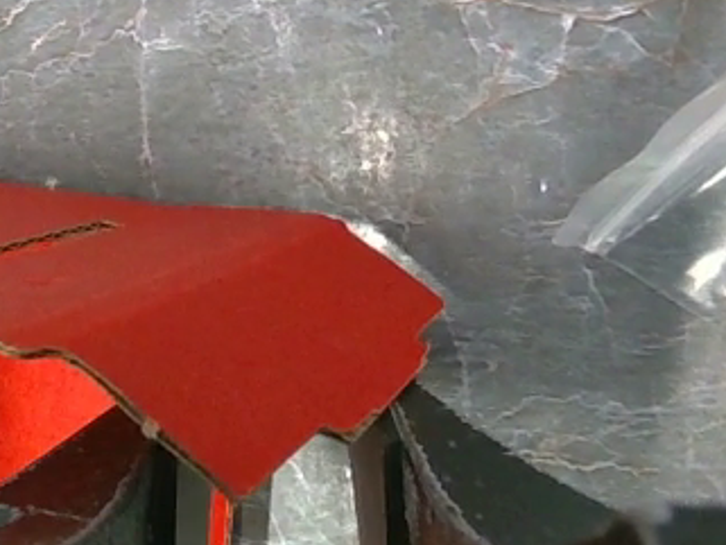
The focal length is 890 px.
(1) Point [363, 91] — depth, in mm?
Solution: 147 millimeters
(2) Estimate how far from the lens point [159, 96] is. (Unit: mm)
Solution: 159 millimeters
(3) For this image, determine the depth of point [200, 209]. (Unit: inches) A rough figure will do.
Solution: 6 inches
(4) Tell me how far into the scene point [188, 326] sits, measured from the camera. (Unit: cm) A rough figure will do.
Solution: 10 centimeters
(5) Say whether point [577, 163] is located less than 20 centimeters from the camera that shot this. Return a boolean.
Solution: true
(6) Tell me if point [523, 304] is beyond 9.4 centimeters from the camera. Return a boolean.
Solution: true
